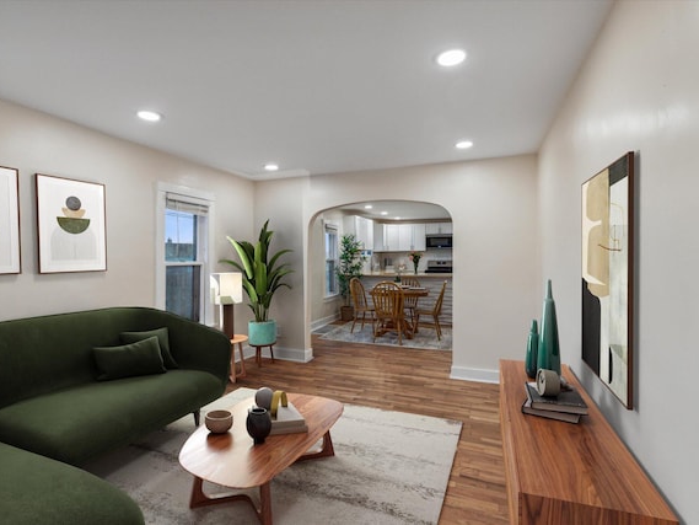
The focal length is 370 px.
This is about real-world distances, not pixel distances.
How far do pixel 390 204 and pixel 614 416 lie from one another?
621cm

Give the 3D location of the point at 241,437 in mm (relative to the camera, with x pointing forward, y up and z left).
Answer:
(2013, -947, 588)

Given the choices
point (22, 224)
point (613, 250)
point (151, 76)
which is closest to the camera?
point (613, 250)

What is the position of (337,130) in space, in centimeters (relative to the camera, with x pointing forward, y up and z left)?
(314, 111, 11)

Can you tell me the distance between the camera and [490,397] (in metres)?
3.59

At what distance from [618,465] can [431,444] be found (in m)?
1.62

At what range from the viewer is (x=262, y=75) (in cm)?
218

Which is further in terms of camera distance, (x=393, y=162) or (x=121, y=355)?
(x=393, y=162)

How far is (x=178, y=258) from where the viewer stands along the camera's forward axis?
4021 mm

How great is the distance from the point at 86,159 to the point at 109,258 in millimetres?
840

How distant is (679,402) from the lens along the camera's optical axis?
993 millimetres

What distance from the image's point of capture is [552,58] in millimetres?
1975

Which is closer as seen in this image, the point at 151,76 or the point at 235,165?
the point at 151,76

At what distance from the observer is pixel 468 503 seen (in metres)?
2.05

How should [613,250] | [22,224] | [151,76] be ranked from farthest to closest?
[22,224]
[151,76]
[613,250]

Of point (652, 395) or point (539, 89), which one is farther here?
point (539, 89)

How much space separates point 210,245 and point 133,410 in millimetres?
2389

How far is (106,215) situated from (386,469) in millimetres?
3005

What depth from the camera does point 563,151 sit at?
2.48 meters

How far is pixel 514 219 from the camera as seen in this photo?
3.93 meters

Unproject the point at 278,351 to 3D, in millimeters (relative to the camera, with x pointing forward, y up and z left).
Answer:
(5091, -1211, 980)

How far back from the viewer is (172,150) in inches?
145

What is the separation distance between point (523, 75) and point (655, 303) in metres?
1.60
